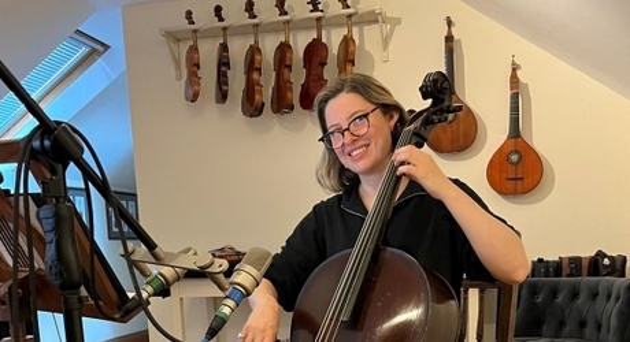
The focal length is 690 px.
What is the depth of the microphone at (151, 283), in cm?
92.9
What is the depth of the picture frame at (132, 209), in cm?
457.4
